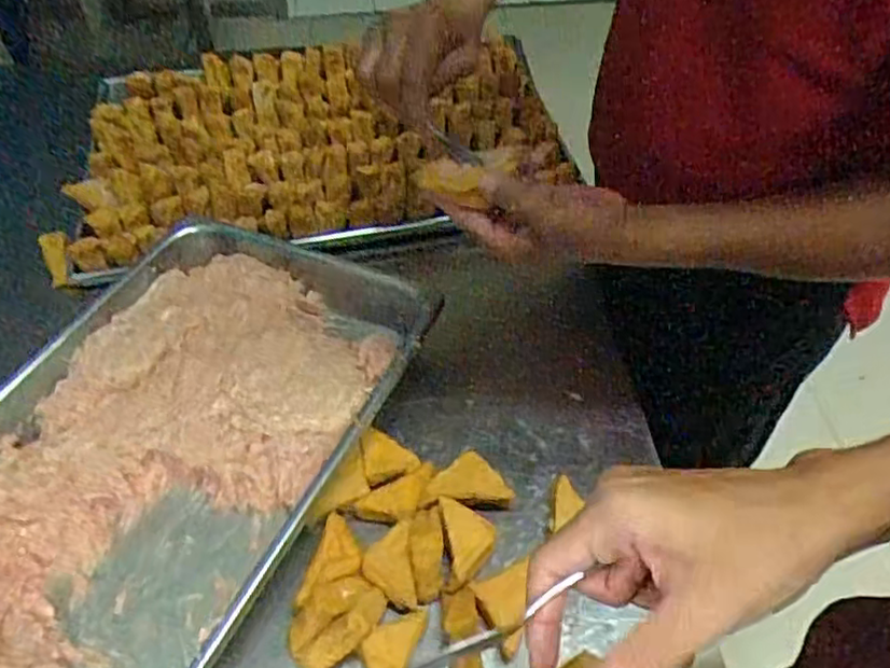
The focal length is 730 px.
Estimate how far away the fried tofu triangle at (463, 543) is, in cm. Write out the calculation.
Opposite edges: (444, 497), (457, 588)
True size ≈ 7.8 cm
Size in the image = √((457 − 444)² + (588 − 497)²) = 92 px
Depth = focal length × true size ÷ size in the image = 730 × 7.8 ÷ 92 = 61.9 cm
